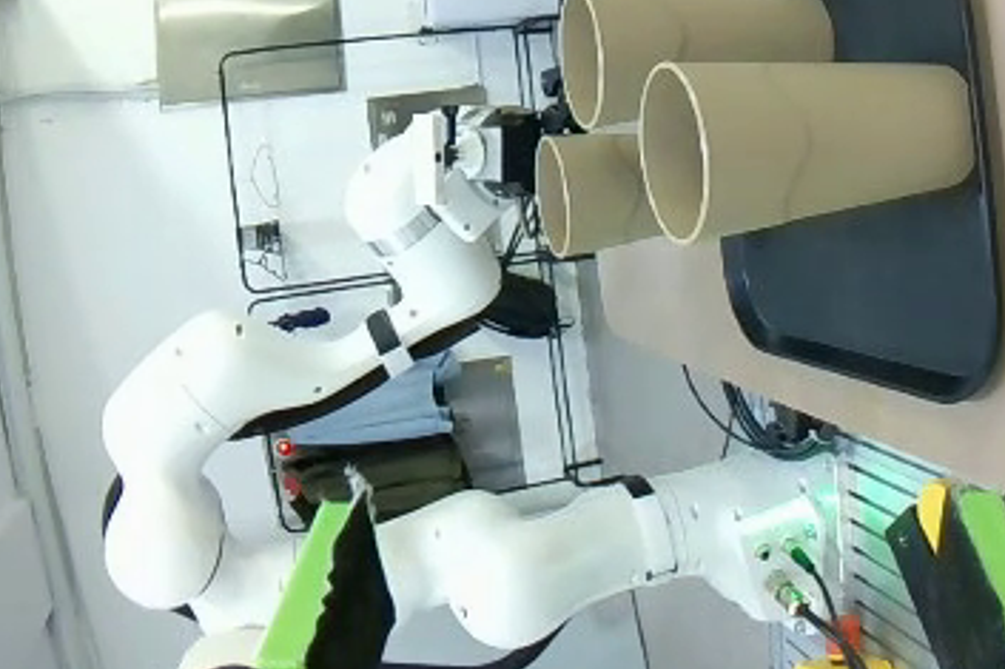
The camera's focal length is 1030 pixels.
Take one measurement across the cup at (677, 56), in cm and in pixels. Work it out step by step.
True size ≈ 16.8 cm
Endpoints: (562, 56), (829, 56)
Size in pixels = 829 − 562 = 267 px
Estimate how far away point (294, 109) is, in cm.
413.6
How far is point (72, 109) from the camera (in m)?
3.862
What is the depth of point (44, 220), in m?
3.827
